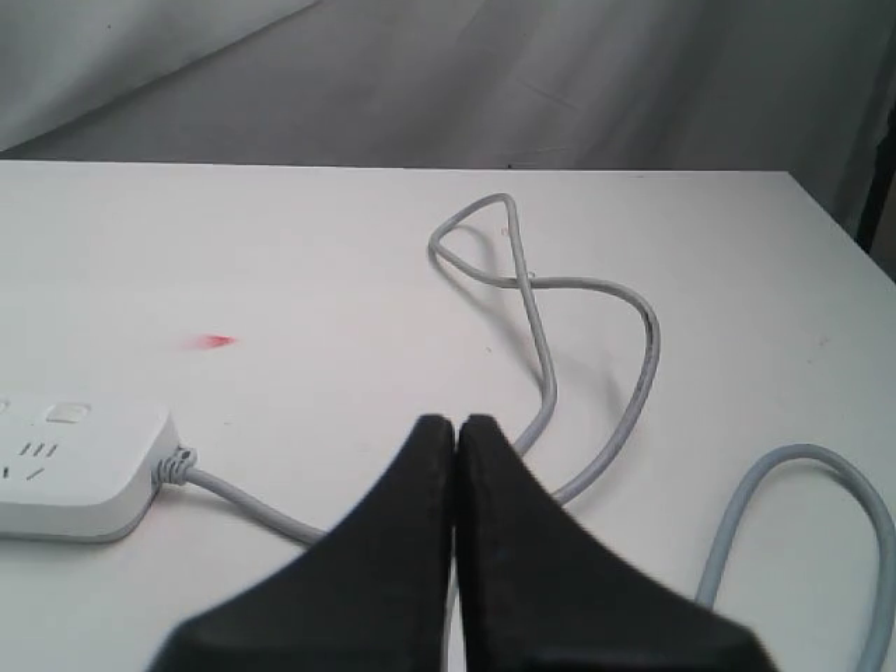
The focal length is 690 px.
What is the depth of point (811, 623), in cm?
28.9
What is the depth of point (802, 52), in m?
0.873
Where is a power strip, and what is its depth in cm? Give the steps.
Location: (79, 458)
Edge pixels: (86, 541), (90, 398)
Size in the image = sqrt((90 - 86)^2 + (541 - 398)^2) = 143 px
Physical size: about 7.2 cm
Distance = focal length * physical size / size in the image = 690 * 7.2 / 143 = 34.7 cm
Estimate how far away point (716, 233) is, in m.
0.564
